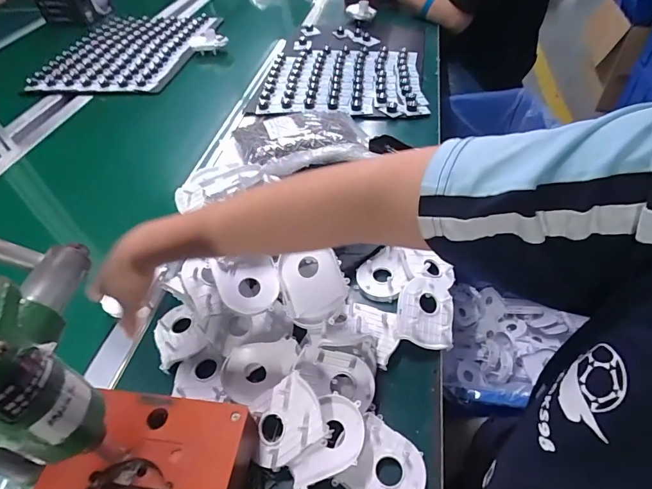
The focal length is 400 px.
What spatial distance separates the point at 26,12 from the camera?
1526 mm

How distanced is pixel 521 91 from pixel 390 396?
94.1 centimetres

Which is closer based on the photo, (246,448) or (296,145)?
(246,448)

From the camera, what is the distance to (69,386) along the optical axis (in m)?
0.22

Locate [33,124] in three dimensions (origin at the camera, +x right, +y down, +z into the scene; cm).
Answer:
(-60.5, -24.9, 84.1)

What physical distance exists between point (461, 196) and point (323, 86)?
26.05 inches

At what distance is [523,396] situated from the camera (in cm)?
54.0

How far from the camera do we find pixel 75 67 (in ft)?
3.19

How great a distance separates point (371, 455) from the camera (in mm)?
363

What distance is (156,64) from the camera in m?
0.97

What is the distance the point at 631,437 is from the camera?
0.605 feet

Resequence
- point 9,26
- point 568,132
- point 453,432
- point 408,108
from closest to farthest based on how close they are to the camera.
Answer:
point 568,132 < point 453,432 < point 408,108 < point 9,26

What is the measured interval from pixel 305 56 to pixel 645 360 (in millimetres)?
931

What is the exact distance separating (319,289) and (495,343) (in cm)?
57.3

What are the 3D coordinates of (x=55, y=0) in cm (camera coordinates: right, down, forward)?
(-75.3, -68.0, 113.0)

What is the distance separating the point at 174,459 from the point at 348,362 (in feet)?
0.56

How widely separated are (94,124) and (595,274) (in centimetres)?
96.7

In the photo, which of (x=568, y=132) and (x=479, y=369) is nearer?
(x=568, y=132)

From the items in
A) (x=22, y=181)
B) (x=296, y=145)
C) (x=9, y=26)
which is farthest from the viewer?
(x=9, y=26)

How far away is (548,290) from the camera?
0.29m

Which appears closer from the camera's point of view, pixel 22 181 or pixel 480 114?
pixel 22 181

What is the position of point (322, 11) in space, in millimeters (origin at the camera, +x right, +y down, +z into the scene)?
(-8, -666, 1133)

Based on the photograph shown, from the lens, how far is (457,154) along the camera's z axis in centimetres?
26.7
